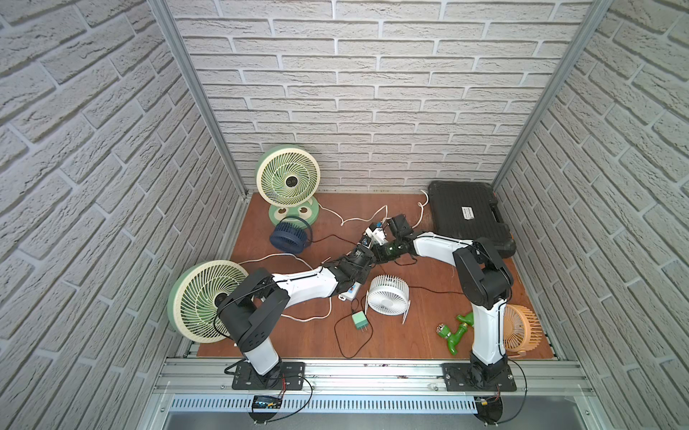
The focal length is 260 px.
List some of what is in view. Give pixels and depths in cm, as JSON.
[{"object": "green usb charger", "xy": [360, 316], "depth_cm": 85.0}, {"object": "small white desk fan", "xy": [388, 294], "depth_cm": 78.7}, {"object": "white power strip cable", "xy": [421, 205], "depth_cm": 112.8}, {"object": "black tool case", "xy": [466, 210], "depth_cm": 106.6}, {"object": "small navy blue fan", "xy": [285, 237], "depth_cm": 92.2}, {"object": "black usb cable", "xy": [351, 314], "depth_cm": 85.0}]
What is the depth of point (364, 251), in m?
0.713
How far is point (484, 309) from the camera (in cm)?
56.4
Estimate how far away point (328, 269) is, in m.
0.655
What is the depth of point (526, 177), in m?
1.023
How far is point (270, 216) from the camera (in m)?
1.110
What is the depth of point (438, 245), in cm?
65.7
